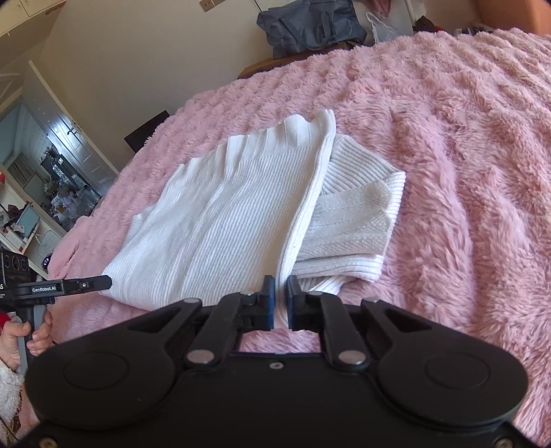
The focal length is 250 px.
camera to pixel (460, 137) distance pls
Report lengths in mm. 222
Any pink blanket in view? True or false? true
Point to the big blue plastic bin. not visible
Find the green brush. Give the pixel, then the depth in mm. not in the image
